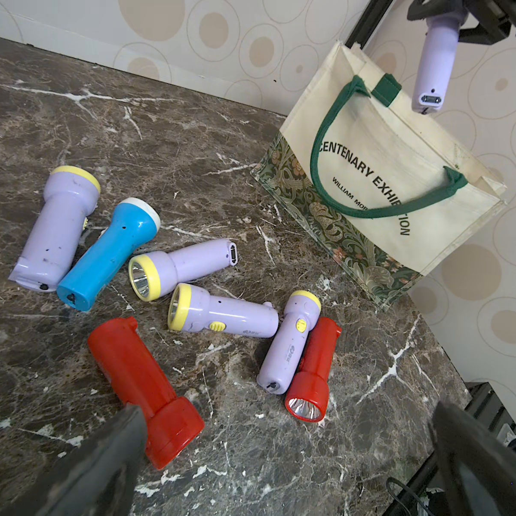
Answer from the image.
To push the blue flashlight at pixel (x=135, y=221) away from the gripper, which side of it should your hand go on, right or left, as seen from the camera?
right

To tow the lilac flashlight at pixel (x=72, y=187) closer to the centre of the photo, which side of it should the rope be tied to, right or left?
right

